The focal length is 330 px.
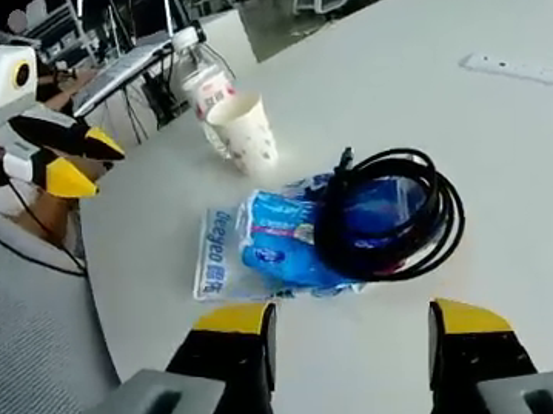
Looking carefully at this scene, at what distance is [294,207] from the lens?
26.0 centimetres

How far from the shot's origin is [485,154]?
255 millimetres

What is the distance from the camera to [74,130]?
0.917 feet

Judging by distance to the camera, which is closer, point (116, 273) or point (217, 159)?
point (116, 273)

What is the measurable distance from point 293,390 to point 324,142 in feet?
0.887

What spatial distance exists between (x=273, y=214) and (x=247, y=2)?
207.59 inches

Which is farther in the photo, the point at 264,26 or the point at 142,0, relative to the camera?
the point at 264,26

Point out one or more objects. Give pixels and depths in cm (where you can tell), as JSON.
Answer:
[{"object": "cup", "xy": [244, 128], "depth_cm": 32.6}, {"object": "packet", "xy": [261, 237], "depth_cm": 24.3}, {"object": "cable", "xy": [392, 214]}]

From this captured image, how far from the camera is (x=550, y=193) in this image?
19.6 centimetres

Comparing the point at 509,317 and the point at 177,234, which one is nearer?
the point at 509,317

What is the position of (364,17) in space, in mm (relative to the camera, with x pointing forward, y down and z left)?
(702, -479, -209)

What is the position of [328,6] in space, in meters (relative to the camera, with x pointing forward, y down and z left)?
(2.565, -1.835, -0.421)

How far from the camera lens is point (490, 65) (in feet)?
1.146

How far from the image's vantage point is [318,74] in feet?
1.726

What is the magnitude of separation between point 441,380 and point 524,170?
9.48 inches

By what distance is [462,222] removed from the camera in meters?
0.193

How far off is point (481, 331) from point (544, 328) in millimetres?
130

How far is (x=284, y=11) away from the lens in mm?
4058
